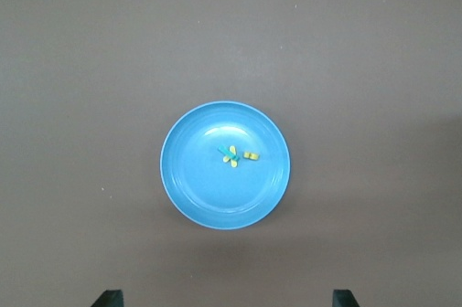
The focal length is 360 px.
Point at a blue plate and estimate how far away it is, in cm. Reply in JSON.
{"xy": [194, 196], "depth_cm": 56.1}
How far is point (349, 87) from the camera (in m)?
0.554
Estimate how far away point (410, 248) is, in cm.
58.3
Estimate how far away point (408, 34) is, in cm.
54.5
